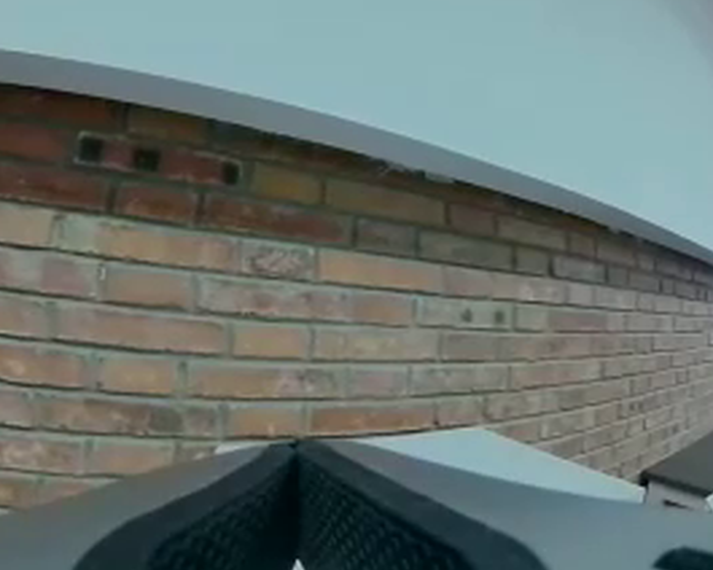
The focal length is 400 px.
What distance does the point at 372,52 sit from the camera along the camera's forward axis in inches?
19.69

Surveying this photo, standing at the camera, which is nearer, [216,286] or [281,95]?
[281,95]

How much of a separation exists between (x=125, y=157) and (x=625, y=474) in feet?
4.85

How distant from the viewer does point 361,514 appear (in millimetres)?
80

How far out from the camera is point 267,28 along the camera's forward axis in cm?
42.7

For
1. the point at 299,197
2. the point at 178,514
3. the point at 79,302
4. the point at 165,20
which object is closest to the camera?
the point at 178,514

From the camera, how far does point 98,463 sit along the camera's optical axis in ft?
1.48

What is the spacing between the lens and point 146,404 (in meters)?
0.49

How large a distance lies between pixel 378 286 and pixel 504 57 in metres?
0.45

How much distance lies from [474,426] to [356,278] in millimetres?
383

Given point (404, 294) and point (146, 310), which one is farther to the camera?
point (404, 294)

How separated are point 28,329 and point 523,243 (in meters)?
0.89

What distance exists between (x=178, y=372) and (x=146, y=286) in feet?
0.41

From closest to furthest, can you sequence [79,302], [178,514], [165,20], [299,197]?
[178,514] < [165,20] < [79,302] < [299,197]

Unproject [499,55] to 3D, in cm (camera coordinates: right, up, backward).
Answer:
(25.5, 38.4, -62.9)

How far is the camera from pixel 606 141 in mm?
789

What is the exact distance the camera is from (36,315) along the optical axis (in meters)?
0.42

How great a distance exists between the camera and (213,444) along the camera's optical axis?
1.738 feet

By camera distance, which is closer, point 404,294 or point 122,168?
point 122,168

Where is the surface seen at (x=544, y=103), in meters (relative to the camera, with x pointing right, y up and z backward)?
(0.351, 0.321, -0.684)

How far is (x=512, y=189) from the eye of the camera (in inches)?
28.22

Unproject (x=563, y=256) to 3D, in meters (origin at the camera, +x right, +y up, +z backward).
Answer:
(0.478, 0.059, -0.912)

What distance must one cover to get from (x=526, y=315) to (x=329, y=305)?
0.45 metres
